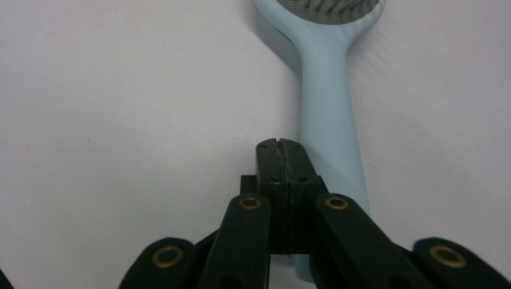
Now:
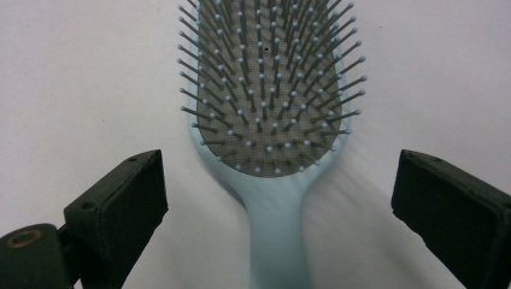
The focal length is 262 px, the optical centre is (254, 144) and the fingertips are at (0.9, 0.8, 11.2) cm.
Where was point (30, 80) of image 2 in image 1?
out of view
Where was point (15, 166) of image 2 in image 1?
[69, 10]
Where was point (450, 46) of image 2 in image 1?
out of view
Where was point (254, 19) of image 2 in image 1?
out of view
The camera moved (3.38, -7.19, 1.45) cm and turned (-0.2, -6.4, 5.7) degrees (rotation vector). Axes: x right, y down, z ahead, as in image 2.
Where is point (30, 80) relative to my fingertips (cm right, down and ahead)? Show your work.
Same point in image 1: out of view, so can't triangulate
Depth ~ 14.1 cm
Right of the camera ~ -12.2 cm
Down from the camera ~ -3.5 cm
Offset = (right, down, depth) - fingertips = (-12.2, -3.5, 14.1) - (0.9, 0.8, 11.2) = (-13.1, -4.3, 2.9) cm
Would the fingertips close on that exact spot? no
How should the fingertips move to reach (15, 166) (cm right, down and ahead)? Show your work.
Same point in image 1: (69, 10)
Lens distortion: small
Without the rotation = (69, 10) rotated by (0.2, 6.4, -5.7) degrees = (98, 35)
Disparity in y = 35 - 166 = -131 px
Pixels from centre = 35 - 144 = -109 px
Depth = (focal length * move down - pixels from centre * move ahead) / disparity = (262 * (-7.19) - (-109) * 1.45) / (-131) = (-1883.78 - (-158.05)) / (-131) = -1725.73 / (-131) = 13.2 cm
Right of the camera ~ -12.2 cm
Down from the camera ~ 1.1 cm
Offset = (right, down, depth) - fingertips = (-12.2, 1.1, 13.2) - (0.9, 0.8, 11.2) = (-13.1, 0.3, 2.0) cm
Would the fingertips close on that exact spot? no
